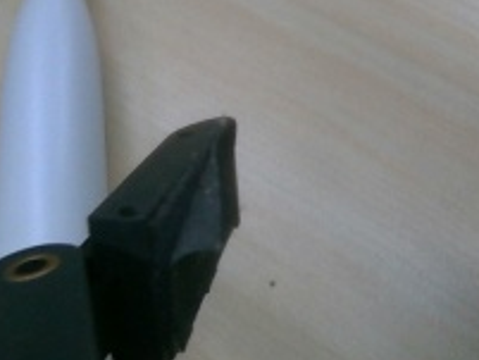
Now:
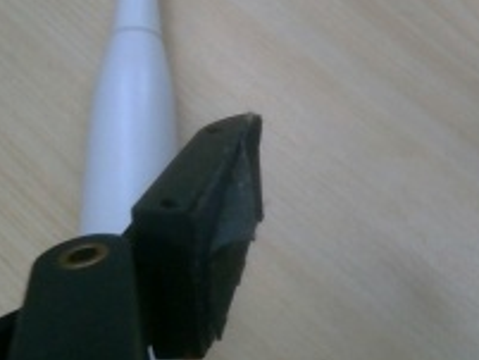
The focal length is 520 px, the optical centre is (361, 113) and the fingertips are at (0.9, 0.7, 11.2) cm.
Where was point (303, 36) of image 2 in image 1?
out of view
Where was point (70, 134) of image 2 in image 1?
out of view
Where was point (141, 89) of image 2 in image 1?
[61, 40]
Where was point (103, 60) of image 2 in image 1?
[18, 12]
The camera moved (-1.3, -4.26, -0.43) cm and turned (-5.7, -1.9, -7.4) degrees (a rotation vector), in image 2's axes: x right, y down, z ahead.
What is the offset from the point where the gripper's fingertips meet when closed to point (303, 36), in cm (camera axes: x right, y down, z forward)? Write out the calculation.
In image 1: out of view, so can't triangulate
Depth by eye ≈ 18.9 cm
Right of the camera = (x - centre x) · depth / focal length = (303 - 361) · 18.9 / 520 = -2.1 cm
Down from the camera = (y - centre y) · depth / focal length = (36 - 113) · 18.9 / 520 = -2.8 cm
Offset = (right, down, depth) - fingertips = (-2.1, -2.8, 18.9) - (0.9, 0.7, 11.2) = (-3.0, -3.5, 7.7) cm
Between the fingers? no
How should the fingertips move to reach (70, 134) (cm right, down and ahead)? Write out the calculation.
In image 1: out of view, so can't triangulate
Depth by eye ≈ 16.7 cm
Right of the camera = (x - centre x) · depth / focal length = (70 - 361) · 16.7 / 520 = -9.3 cm
Down from the camera = (y - centre y) · depth / focal length = (134 - 113) · 16.7 / 520 = 0.7 cm
Offset = (right, down, depth) - fingertips = (-9.3, 0.7, 16.7) - (0.9, 0.7, 11.2) = (-10.2, 0.0, 5.5) cm
Between the fingers? no
